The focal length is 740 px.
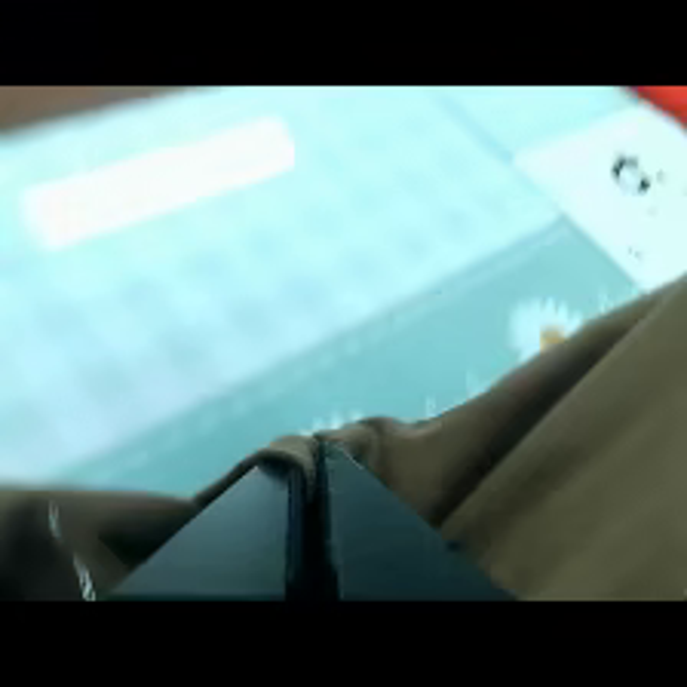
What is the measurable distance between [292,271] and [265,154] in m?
0.168

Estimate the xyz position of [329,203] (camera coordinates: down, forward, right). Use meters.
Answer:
(-0.165, 0.801, 0.010)

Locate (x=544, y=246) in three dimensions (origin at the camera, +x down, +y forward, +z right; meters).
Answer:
(-0.128, 0.867, 0.264)

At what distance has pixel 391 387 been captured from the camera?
0.698 m

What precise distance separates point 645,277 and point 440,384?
0.353m

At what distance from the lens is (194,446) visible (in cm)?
60.6

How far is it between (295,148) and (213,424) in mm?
369

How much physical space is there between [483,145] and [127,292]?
514 millimetres

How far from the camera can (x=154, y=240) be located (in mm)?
708

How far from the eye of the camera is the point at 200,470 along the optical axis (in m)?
0.596

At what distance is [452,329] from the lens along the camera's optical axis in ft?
2.488

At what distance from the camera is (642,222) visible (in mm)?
948

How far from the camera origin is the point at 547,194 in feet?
3.021

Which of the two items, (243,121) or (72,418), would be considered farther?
(243,121)

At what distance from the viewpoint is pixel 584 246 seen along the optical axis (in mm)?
889

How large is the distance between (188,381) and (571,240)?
1.688 feet

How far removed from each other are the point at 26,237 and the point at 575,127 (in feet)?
2.443

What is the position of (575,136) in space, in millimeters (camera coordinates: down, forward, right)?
(-300, 1008, 349)

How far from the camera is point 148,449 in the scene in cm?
59.2

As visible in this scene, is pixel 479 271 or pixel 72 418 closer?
pixel 72 418
